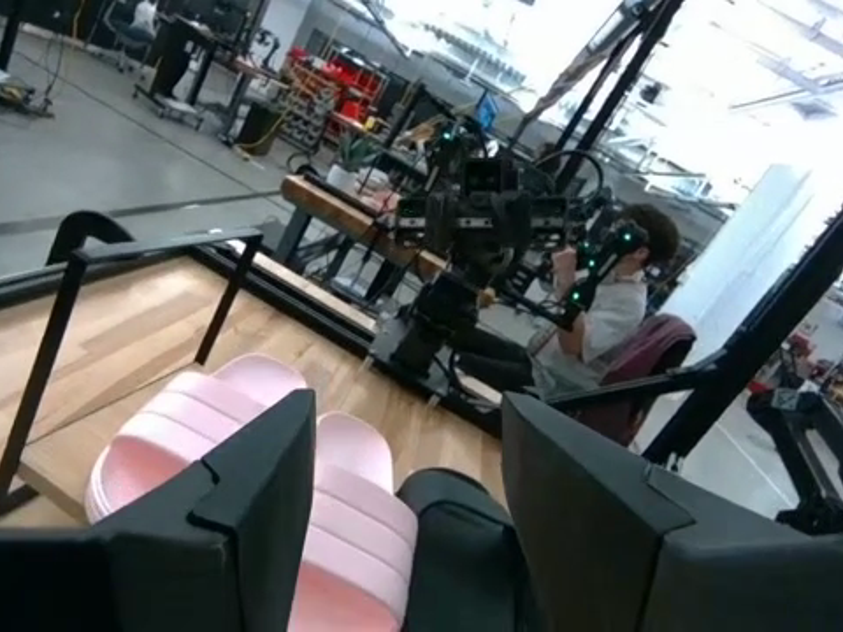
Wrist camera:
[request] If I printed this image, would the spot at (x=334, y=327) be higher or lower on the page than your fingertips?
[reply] Higher
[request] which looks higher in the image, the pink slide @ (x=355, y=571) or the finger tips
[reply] The finger tips
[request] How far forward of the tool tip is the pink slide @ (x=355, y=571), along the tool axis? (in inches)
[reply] 5.4 inches
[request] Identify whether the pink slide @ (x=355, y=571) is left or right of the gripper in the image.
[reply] Left
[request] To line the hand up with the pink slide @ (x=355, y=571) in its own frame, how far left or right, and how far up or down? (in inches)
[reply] 0.6 inches to the left and 6.6 inches down
